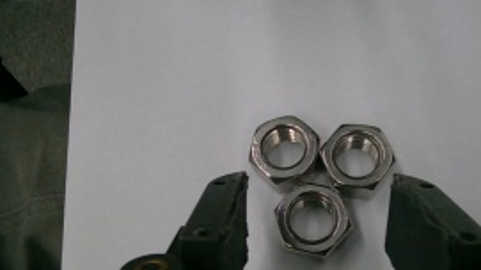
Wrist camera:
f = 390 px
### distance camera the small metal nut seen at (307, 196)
about 11.8 cm

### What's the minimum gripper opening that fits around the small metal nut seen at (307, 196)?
about 2.0 cm

